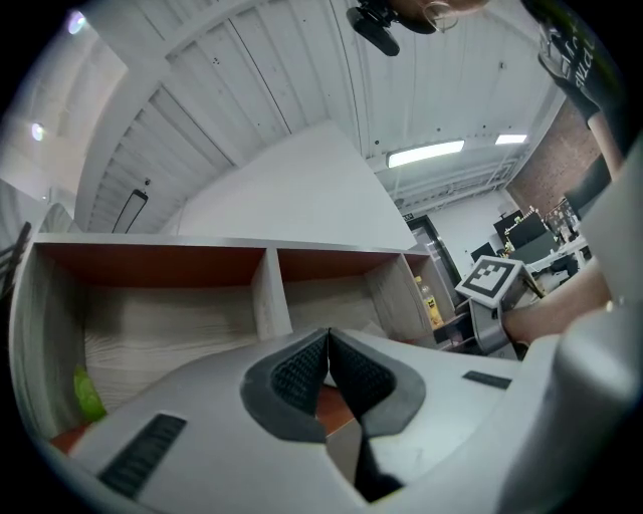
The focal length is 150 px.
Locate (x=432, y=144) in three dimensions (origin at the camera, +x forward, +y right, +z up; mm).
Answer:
(1257, 1225, 1268)

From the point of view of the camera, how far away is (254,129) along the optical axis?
1.14 metres

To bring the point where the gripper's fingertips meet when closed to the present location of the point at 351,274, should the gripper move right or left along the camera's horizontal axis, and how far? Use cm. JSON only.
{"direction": "right", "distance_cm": 6.3}

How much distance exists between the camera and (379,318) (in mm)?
385

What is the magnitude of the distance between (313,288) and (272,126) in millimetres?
1660

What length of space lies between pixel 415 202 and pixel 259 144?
325.3 cm

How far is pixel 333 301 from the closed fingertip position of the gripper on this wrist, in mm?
234

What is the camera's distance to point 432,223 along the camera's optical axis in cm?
312.7

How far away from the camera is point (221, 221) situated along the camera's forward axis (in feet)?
3.57

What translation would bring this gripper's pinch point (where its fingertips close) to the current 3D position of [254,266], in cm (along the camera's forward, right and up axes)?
(8.2, -10.0, 4.0)

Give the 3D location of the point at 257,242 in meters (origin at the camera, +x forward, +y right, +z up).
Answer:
(0.158, -0.072, 0.015)

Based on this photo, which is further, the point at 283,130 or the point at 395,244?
the point at 283,130

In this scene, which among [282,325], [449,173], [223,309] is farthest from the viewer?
[449,173]

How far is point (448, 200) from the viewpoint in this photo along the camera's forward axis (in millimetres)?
2810

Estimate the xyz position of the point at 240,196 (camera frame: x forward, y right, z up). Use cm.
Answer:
(111.8, -68.8, 49.8)

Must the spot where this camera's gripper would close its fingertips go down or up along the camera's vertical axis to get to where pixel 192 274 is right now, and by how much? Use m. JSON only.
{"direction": "up", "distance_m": 0.029}

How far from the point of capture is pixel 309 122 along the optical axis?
4.060 ft

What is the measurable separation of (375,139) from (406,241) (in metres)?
1.64

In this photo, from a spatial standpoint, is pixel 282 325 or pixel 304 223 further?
pixel 304 223

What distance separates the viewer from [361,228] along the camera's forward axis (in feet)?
2.41

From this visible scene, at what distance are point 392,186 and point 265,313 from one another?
274.0cm

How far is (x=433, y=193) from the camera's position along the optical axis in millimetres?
2837

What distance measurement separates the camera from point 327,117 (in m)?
1.22

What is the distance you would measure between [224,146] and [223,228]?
2.553ft

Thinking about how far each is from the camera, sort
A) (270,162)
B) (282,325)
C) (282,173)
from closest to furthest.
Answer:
(282,325) → (282,173) → (270,162)

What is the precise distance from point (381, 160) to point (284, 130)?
1.27m

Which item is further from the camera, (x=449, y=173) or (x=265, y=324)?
(x=449, y=173)
